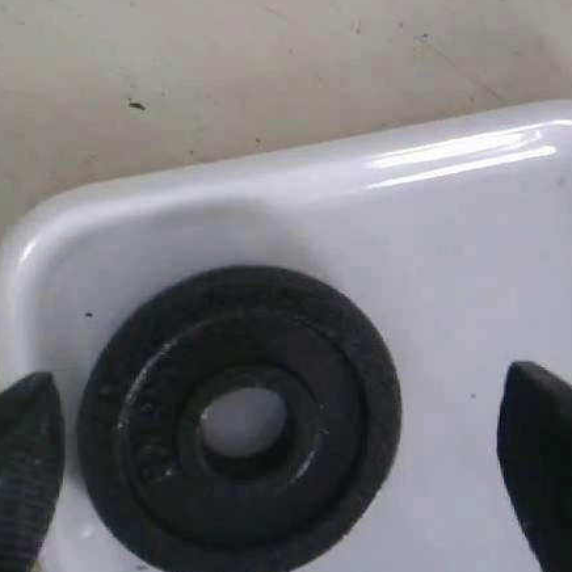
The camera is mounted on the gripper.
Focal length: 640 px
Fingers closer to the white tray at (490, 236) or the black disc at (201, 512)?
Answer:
black disc
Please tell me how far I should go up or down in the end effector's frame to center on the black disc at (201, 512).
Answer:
down by 6.2 cm
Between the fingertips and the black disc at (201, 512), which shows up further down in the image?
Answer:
the black disc at (201, 512)
